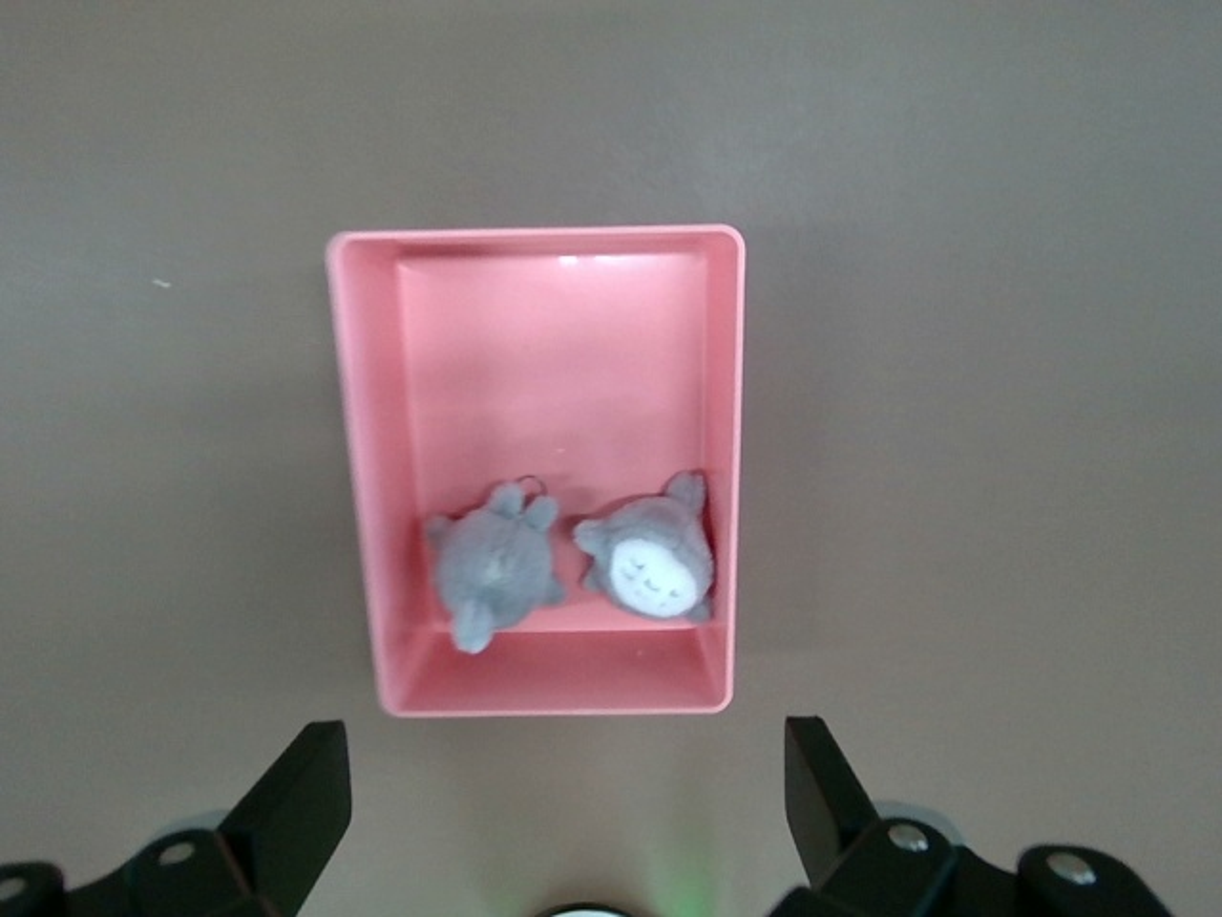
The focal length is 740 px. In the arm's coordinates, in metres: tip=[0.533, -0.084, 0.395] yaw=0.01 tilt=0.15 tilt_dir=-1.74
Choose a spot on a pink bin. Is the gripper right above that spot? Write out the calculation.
Pink bin: pixel (569, 358)
Going straight down, the gripper lands at: (609, 402)
Gap right in the picture: about -0.029 m
Gap up in the picture: about 0.032 m
Picture right, in the arm's axes = (cos(yaw), sin(yaw)) = (cos(0.01), sin(0.01)) = (1.000, 0.010)
Picture up, in the arm's axes = (-sin(yaw), cos(yaw)) = (-0.010, 1.000)
Move = gap right * picture right + gap up * picture up = -0.029 * (1.000, 0.010) + 0.032 * (-0.010, 1.000) = (-0.029, 0.032) m
New position = tip + move = (0.533, -0.084) + (-0.029, 0.032) = (0.504, -0.052) m
Distance to move = sqrt((-0.029)^2 + 0.032^2) = 0.043 m
Lined up (within 0.02 m)? 0.043 >= 0.02, so no
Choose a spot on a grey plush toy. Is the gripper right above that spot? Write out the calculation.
Grey plush toy: pixel (493, 577)
Going straight down, the gripper lands at: (609, 402)
Gap right in the picture: about -0.079 m
Gap up in the picture: about -0.110 m
Picture right, in the arm's axes = (cos(yaw), sin(yaw)) = (cos(0.01), sin(0.01)) = (1.000, 0.010)
Picture up, in the arm's axes = (-sin(yaw), cos(yaw)) = (-0.010, 1.000)
Move = gap right * picture right + gap up * picture up = -0.079 * (1.000, 0.010) + (-0.110) * (-0.010, 1.000) = (-0.078, -0.111) m
New position = tip + move = (0.533, -0.084) + (-0.078, -0.111) = (0.455, -0.195) m
Distance to move = sqrt((-0.078)^2 + (-0.111)^2) = 0.136 m
Lined up (within 0.02 m)? 0.136 >= 0.02, so no
